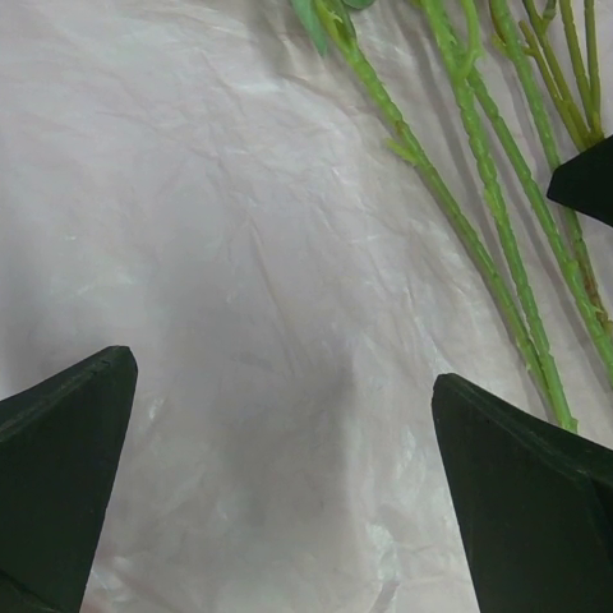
- finger-to-tall green rose stem at pixel column 340, row 35 gap (mm): 133
